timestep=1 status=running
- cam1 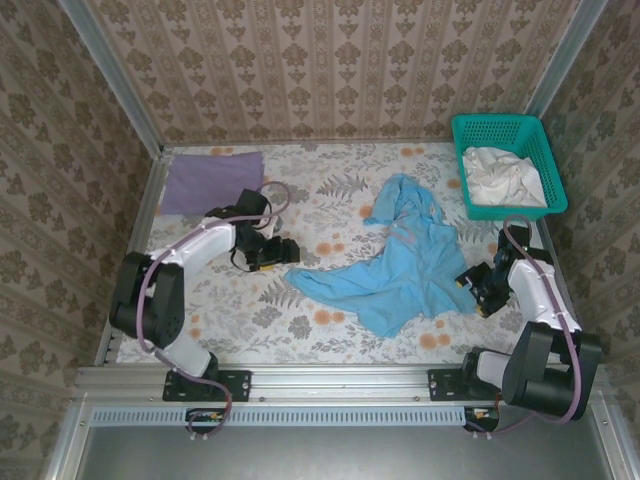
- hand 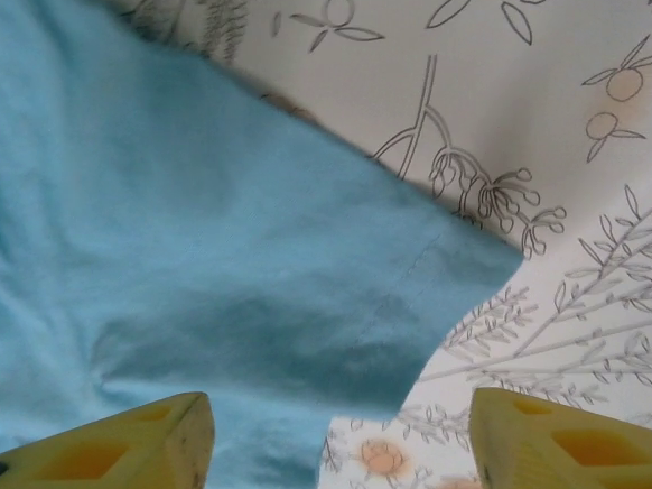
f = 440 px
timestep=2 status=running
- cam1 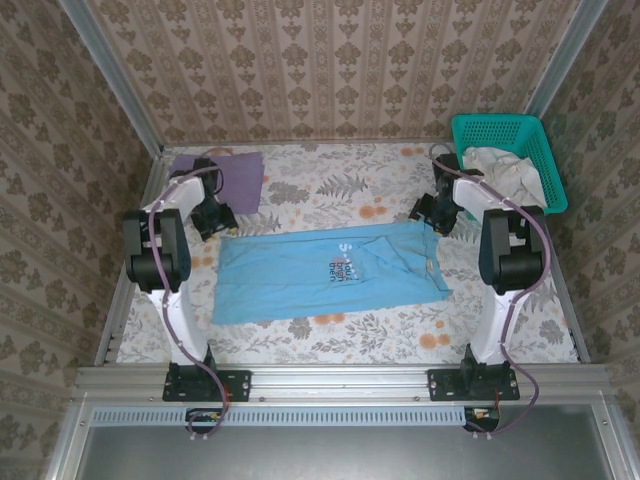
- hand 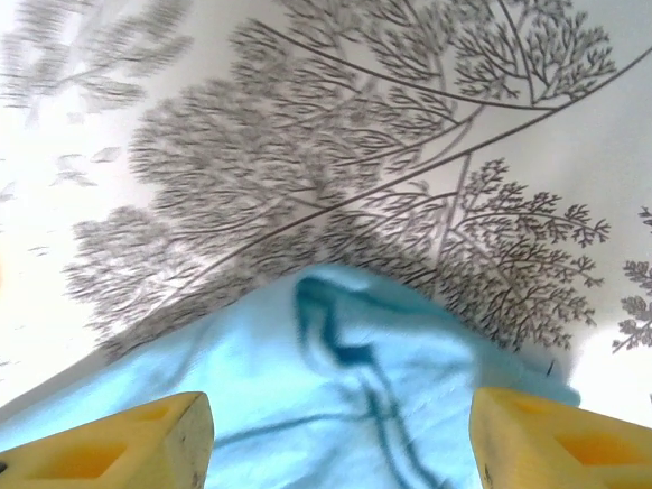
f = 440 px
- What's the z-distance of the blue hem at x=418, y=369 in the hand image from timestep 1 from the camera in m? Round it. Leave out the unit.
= 0.14
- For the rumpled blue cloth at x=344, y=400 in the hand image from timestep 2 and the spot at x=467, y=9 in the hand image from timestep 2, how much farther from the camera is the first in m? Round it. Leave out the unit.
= 0.03
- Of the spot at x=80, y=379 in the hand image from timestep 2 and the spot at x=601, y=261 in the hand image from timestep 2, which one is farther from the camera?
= spot at x=80, y=379 in the hand image from timestep 2
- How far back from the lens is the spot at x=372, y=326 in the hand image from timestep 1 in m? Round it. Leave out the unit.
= 0.14
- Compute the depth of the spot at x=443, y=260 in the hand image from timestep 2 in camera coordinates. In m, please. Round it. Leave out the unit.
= 0.10
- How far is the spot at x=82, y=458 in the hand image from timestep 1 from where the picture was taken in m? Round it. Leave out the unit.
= 0.07
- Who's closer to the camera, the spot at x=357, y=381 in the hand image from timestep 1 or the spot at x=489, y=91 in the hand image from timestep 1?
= spot at x=489, y=91 in the hand image from timestep 1
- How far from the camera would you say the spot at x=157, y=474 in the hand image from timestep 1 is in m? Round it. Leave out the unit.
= 0.07
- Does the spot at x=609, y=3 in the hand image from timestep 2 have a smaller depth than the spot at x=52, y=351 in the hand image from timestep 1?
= yes
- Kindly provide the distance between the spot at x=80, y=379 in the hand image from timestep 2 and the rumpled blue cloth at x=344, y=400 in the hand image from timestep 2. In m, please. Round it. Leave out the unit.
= 0.09
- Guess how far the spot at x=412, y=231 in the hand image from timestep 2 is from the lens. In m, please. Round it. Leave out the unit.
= 0.10
